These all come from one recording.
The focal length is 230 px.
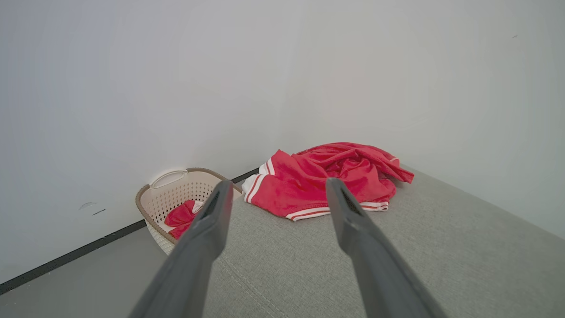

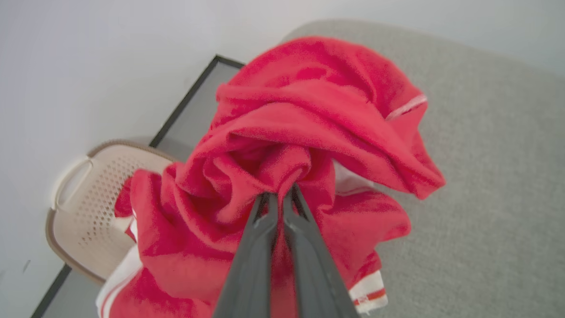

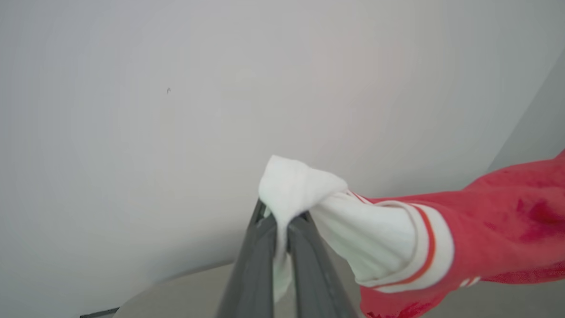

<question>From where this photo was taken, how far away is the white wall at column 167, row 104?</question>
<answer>349 millimeters</answer>
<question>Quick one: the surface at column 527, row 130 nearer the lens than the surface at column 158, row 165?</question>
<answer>Nope</answer>
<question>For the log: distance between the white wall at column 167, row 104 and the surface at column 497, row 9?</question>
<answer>517 millimeters</answer>
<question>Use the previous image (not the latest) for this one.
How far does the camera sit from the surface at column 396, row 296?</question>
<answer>175 millimeters</answer>
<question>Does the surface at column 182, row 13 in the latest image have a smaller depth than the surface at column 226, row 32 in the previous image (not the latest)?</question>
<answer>Yep</answer>
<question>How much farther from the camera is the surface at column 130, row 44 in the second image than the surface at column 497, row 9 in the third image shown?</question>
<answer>102 millimeters</answer>
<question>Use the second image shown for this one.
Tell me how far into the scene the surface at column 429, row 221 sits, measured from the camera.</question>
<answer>193 millimeters</answer>
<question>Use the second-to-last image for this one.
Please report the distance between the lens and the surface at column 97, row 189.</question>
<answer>481 millimeters</answer>
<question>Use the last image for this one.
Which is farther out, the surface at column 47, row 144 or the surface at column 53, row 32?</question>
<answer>The surface at column 47, row 144</answer>
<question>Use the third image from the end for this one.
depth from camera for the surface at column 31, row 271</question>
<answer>486 millimeters</answer>
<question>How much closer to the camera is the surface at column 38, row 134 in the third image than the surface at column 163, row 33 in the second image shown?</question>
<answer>127 millimeters</answer>
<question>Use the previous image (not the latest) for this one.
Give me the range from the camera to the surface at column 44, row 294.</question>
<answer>508 millimeters</answer>
